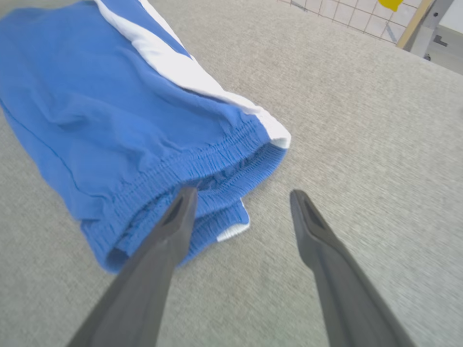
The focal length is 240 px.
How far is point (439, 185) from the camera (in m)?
0.169
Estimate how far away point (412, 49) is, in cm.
64.2
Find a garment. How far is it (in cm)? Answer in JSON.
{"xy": [118, 111], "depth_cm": 16.3}
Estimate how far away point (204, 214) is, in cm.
13.1
